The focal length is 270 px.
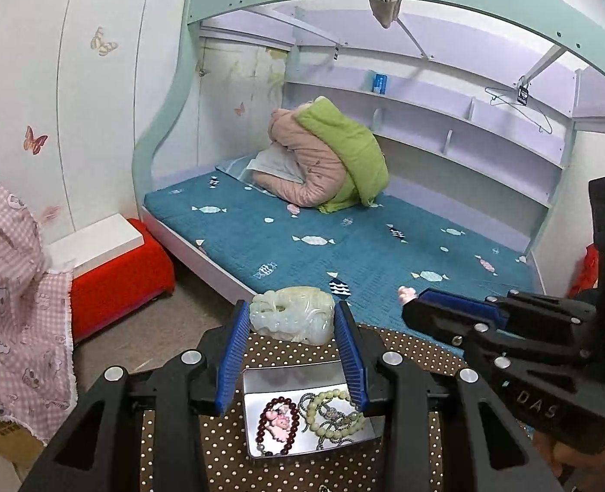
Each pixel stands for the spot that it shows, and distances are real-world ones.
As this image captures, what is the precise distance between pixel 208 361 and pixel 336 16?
2.001m

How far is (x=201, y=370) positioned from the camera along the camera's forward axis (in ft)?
0.241

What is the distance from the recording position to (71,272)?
744 millimetres

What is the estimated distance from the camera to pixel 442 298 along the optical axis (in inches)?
5.41

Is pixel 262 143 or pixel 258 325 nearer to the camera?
pixel 258 325

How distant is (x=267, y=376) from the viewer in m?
0.247

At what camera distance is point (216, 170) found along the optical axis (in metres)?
1.562

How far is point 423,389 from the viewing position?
2.51 inches

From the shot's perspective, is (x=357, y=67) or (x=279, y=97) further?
(x=279, y=97)

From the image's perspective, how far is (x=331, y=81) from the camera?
1.527 metres

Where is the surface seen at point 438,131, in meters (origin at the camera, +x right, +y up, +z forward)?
(0.787, 0.649, 1.278)

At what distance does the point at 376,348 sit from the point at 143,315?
52.31 inches

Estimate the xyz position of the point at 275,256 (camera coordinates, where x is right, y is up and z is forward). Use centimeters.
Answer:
(-10.0, -3.7, 97.3)

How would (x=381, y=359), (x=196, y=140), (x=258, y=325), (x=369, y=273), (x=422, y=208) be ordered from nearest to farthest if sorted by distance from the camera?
(x=381, y=359)
(x=258, y=325)
(x=369, y=273)
(x=196, y=140)
(x=422, y=208)

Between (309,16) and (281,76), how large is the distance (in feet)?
1.754

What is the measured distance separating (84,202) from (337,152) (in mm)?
1266

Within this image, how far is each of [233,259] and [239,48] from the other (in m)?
1.279

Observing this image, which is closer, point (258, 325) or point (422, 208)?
point (258, 325)

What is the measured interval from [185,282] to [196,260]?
43.5cm

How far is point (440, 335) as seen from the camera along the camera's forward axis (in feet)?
0.386

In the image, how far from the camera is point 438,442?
228 millimetres

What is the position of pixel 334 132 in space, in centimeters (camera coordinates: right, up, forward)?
(16.3, 56.4, 123.2)

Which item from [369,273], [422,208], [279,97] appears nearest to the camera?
[369,273]
